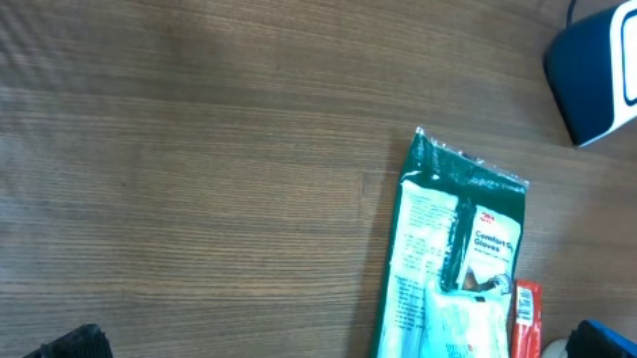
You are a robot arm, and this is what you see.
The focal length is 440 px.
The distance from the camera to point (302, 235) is 12.8 in.
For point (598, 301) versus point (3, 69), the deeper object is point (598, 301).
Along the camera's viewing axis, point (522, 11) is 17.9 in out.
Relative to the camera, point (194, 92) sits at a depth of 12.4 in.
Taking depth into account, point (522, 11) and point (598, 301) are 12.2 in apart.
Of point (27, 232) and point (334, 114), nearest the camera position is point (27, 232).
